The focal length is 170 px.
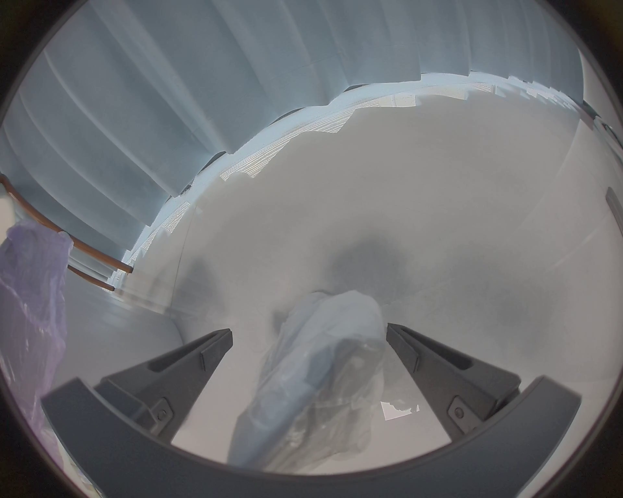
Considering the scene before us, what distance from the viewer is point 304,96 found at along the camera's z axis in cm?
29.1

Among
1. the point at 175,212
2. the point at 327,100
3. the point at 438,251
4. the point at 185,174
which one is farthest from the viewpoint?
the point at 175,212

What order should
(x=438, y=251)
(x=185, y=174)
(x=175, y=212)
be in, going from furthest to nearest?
1. (x=175, y=212)
2. (x=185, y=174)
3. (x=438, y=251)

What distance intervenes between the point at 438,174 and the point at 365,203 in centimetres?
8.4

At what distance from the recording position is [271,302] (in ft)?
0.489

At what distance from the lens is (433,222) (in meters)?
0.119

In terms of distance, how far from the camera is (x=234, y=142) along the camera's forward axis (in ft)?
0.976

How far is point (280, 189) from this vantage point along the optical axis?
8.65 inches

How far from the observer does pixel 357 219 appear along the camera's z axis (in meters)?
0.151

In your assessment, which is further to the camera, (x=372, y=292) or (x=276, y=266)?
(x=276, y=266)

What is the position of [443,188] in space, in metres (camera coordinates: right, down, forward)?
(0.125, -0.057, 0.126)

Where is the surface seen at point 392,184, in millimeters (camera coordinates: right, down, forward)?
(82, -64, 151)

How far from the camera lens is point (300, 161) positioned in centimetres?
23.3

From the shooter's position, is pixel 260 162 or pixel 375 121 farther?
pixel 260 162

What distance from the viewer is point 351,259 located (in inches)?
5.37

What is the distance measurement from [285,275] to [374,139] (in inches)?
8.12

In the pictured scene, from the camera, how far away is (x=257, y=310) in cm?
15.1

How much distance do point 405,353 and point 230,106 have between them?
0.426m

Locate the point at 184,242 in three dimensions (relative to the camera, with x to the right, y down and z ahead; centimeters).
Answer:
(-25.2, -1.4, 28.7)

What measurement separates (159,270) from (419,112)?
1.911ft

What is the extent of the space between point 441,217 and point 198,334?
0.286 metres

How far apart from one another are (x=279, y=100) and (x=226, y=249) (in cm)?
34.6

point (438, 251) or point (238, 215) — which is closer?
point (438, 251)
